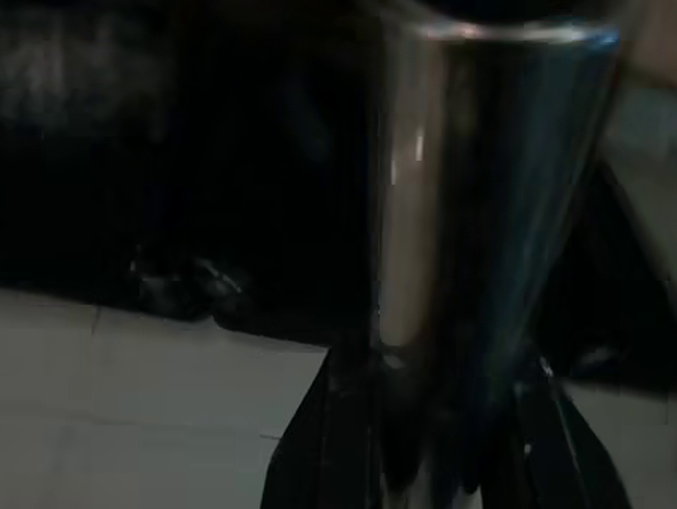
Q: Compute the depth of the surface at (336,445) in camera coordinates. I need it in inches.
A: Approx. 2.7in.
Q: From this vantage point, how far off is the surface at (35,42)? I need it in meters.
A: Approx. 1.021m.
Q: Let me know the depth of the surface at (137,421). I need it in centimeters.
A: Approx. 82.4cm.
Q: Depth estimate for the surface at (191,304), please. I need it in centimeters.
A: Approx. 93.7cm.
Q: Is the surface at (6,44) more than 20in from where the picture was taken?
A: Yes.
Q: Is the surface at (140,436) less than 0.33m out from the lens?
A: No.
